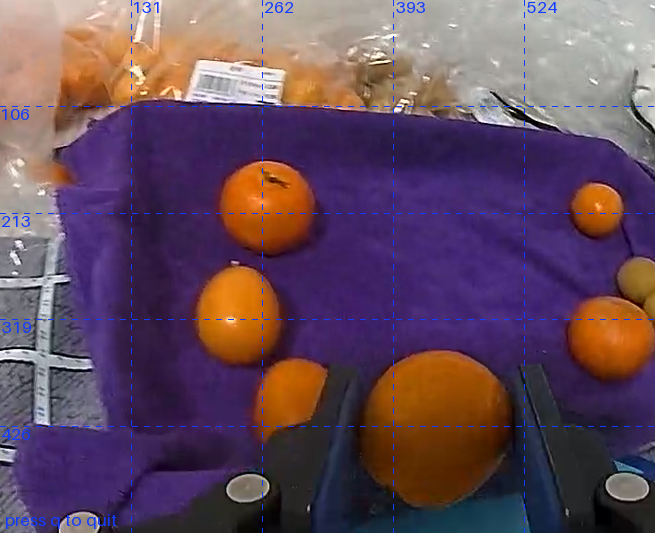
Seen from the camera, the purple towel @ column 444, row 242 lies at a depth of 29.3 centimeters.
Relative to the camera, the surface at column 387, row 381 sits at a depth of 11.4 centimeters.
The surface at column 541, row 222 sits 32.9 centimeters from the camera.
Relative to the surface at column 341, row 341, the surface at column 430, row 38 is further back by 15.2 centimeters.
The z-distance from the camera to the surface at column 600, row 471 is 7.8 centimeters.
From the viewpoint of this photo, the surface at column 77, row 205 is 21.6 centimeters away.
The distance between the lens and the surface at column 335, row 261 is 26.6 centimeters.
